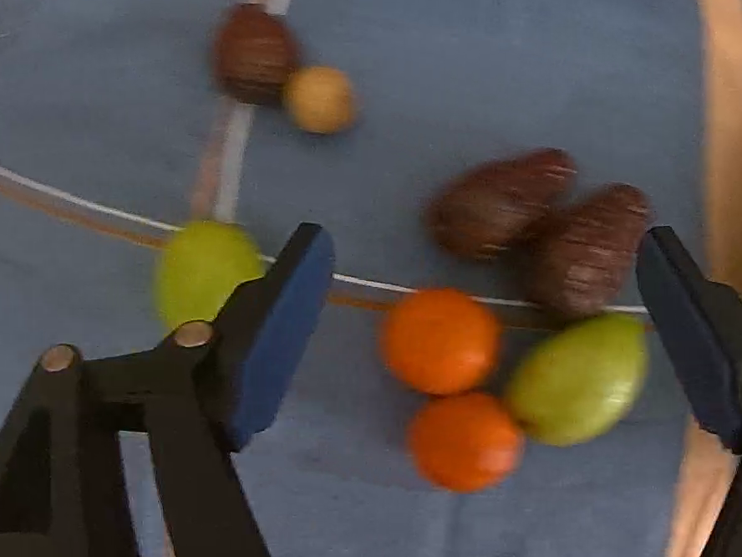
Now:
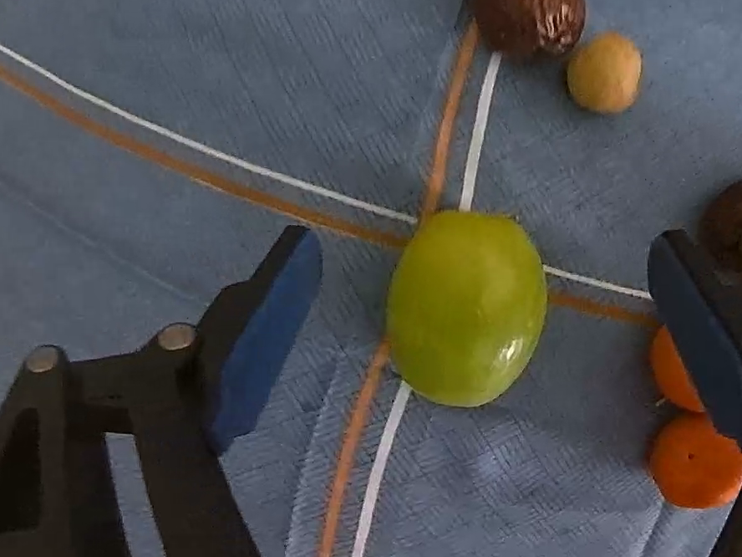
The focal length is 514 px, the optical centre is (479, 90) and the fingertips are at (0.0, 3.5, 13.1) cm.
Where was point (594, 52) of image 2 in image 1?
[292, 88]
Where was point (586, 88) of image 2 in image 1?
[297, 117]
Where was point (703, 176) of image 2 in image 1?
[439, 174]
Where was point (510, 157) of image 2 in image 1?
[253, 179]
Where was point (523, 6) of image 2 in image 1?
[229, 64]
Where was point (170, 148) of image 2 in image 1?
[49, 200]
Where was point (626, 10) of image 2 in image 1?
[361, 38]
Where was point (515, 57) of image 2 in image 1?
[257, 100]
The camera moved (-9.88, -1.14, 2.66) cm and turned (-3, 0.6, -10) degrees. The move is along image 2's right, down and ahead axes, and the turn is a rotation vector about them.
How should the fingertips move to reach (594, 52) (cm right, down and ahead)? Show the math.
Match in image 1: (292, 88)
Lens distortion: small
Corrected for the turn = (292, 88) rotated by (3, -0.6, 10) degrees = (291, 28)
Disparity in x = 291 - 594 = -303 px
Pixels from centre = 291 - 479 = -188 px
Depth = (focal length * move right - pixels from centre * move ahead) / disparity = (514 * (-9.88) - (-188) * 2.66) / (-303) = (-5078.32 - (-500.08)) / (-303) = -4578.24 / (-303) = 15.1 cm
Right of the camera = (x - centre x) * depth / focal length = (594 - 479) * 15.1 / 514 = 3.4 cm
Down from the camera = (y - centre y) * depth / focal length = (52 - 90) * 15.1 / 514 = -1.1 cm
Offset = (right, down, depth) - fingertips = (3.4, -1.1, 15.1) - (0.0, 3.5, 13.1) = (3.4, -4.6, 2.0) cm
Would closing now pinch that exact spot? no
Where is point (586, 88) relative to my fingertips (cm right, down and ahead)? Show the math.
Match in image 1: (297, 117)
Lens distortion: small
Corrected for the turn = (297, 117) rotated by (3, -0.6, 10) degrees = (291, 58)
Disparity in x = 291 - 586 = -295 px
Pixels from centre = 291 - 479 = -188 px
Depth = (focal length * move right - pixels from centre * move ahead) / disparity = (514 * (-9.88) - (-188) * 2.66) / (-295) = (-5078.32 - (-500.08)) / (-295) = -4578.24 / (-295) = 15.5 cm
Right of the camera = (x - centre x) * depth / focal length = (586 - 479) * 15.5 / 514 = 3.2 cm
Down from the camera = (y - centre y) * depth / focal length = (88 - 90) * 15.5 / 514 = -0.1 cm
Offset = (right, down, depth) - fingertips = (3.2, -0.1, 15.5) - (0.0, 3.5, 13.1) = (3.2, -3.6, 2.4) cm
Would closing now pinch that exact spot? no
